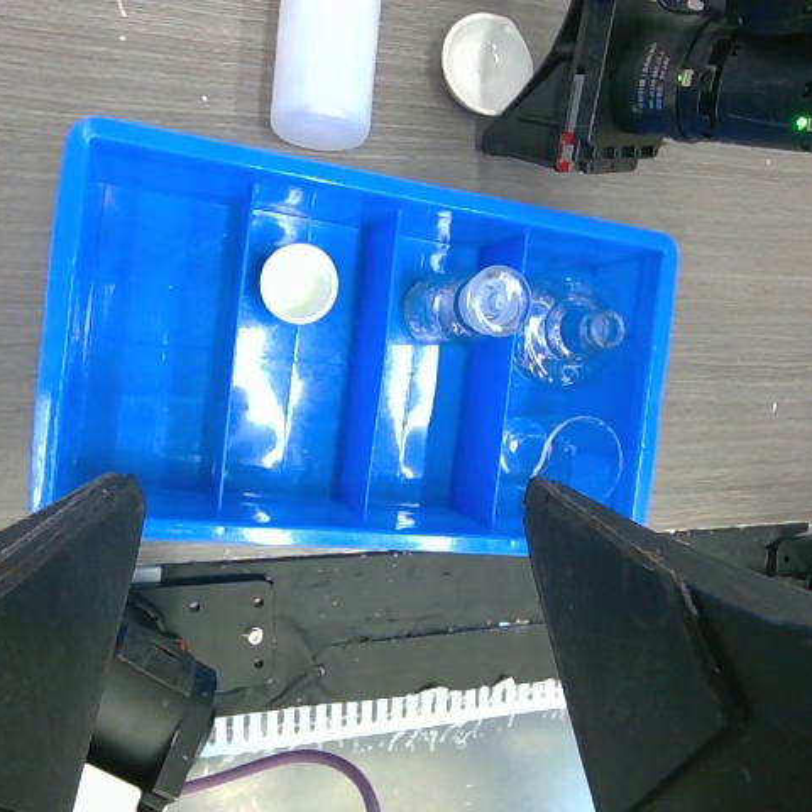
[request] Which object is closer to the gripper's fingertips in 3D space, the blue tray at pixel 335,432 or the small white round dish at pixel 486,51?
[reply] the blue tray
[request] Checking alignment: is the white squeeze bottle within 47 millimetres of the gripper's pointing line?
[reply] yes
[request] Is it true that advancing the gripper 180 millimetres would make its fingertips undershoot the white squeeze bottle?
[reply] yes
